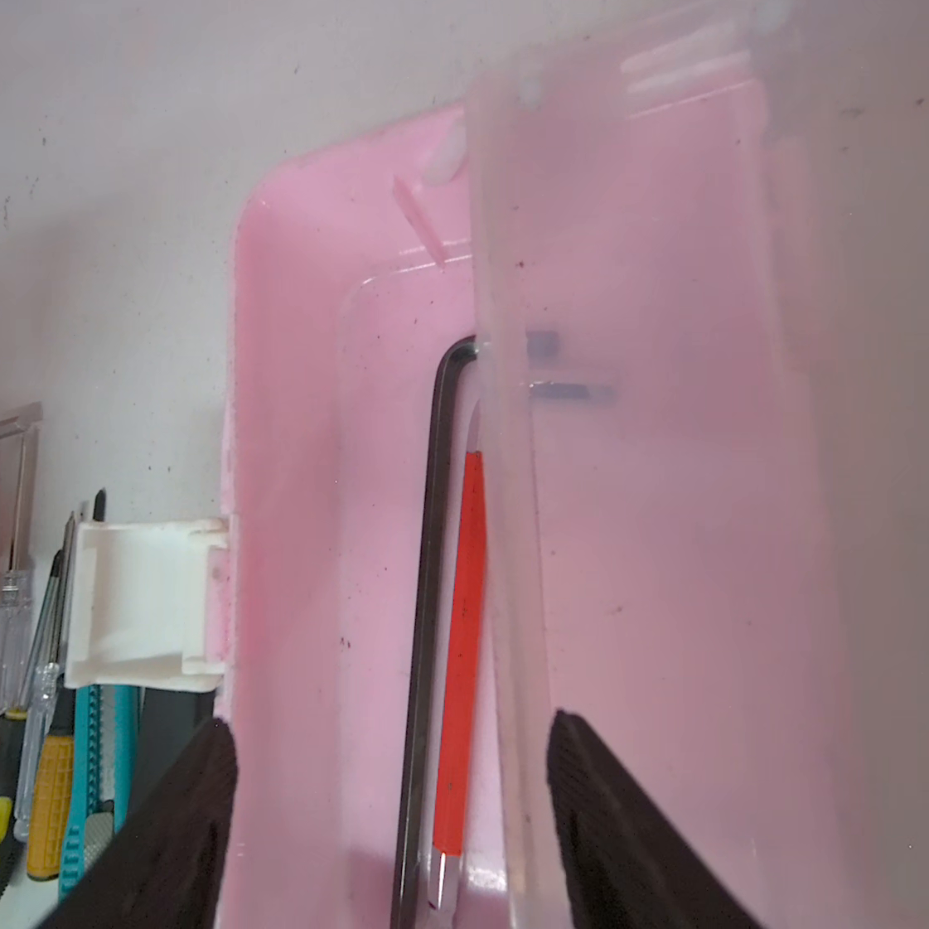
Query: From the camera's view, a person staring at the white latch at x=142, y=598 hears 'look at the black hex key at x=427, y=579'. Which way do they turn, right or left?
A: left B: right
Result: B
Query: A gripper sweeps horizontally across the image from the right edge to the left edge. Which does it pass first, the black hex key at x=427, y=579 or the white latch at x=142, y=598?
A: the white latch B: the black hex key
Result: B
